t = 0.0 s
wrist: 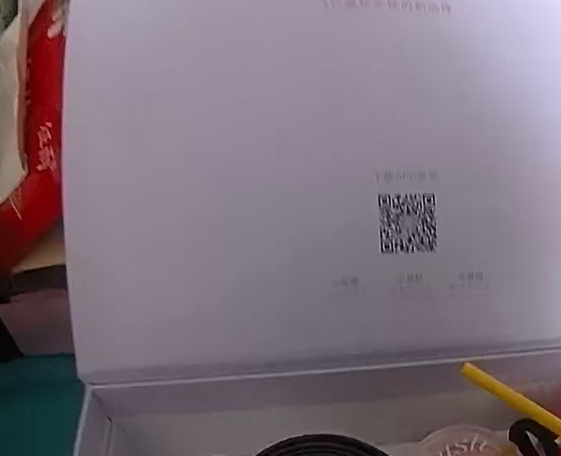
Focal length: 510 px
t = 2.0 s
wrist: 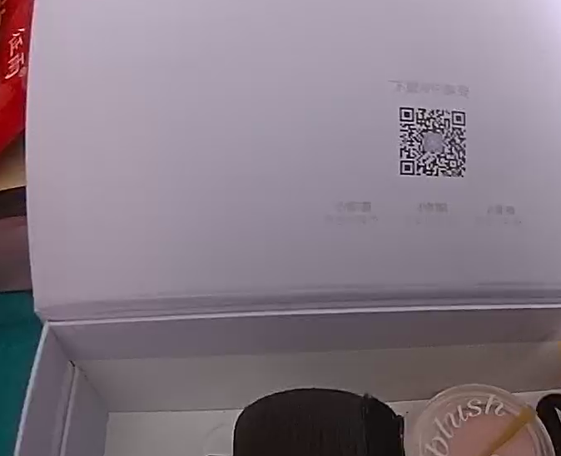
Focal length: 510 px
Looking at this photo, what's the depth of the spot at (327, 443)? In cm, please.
9.4 cm, roughly.
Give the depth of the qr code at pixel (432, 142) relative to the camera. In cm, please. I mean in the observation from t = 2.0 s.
12.9 cm or so.
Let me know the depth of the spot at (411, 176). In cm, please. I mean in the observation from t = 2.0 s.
About 13.0 cm.
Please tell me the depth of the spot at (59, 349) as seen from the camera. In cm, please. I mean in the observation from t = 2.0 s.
The spot at (59, 349) sits about 13.4 cm away.
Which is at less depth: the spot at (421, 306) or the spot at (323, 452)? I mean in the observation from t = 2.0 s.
Looks like the spot at (323, 452).
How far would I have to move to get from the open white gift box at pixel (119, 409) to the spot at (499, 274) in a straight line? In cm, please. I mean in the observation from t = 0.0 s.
13.5 cm or so.
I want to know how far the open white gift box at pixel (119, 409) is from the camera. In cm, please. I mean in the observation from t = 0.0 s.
Looks like 16.1 cm.
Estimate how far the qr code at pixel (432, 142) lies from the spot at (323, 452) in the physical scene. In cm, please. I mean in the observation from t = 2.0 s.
About 8.3 cm apart.
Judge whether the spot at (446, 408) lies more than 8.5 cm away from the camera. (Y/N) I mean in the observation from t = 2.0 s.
Y
